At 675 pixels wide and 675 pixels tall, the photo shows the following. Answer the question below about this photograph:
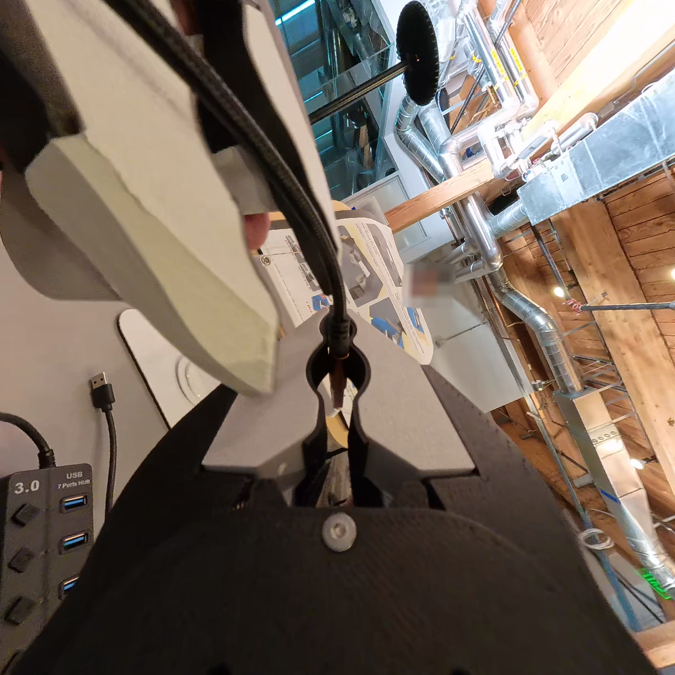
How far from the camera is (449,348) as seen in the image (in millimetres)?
4565

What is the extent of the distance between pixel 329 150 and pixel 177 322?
5.895m

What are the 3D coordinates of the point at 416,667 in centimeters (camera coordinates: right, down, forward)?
(1.0, 4.3, 3.7)

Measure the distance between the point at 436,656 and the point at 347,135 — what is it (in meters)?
5.720

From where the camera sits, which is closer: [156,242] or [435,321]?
[156,242]

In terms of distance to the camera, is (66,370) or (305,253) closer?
(305,253)

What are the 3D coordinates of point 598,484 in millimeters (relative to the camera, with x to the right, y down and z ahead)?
(2875, 1620, 3119)

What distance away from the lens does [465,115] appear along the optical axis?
3.382 meters

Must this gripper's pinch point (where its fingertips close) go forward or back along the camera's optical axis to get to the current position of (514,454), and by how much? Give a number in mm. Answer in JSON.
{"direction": "back", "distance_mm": 85}

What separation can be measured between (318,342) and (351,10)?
5881mm

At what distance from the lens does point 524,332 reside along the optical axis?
13.631 feet

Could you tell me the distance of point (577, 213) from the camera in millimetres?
2517

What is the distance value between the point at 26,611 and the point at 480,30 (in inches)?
138.73

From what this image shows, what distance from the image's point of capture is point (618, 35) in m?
1.470

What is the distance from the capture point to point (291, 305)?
33.3 cm

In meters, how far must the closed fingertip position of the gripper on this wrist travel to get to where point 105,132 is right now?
0.119

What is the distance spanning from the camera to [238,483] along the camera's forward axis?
61 mm

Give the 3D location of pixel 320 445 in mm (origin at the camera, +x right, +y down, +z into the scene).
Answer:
(-5, 29, 75)

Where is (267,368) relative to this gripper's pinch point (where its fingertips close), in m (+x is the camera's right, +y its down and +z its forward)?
(-0.017, 0.022, -0.084)

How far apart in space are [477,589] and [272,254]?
0.355m

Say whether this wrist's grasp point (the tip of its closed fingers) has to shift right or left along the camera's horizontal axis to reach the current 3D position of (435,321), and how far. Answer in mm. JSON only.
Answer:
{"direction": "right", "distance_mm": 1570}

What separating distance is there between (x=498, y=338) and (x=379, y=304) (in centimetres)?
461.7

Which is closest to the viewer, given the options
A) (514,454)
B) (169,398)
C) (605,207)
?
(514,454)

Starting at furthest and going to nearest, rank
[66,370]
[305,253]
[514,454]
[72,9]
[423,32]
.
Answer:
[423,32] > [66,370] > [305,253] > [514,454] > [72,9]

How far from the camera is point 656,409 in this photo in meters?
2.599

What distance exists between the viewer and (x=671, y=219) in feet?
6.942

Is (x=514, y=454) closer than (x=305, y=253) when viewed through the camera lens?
Yes
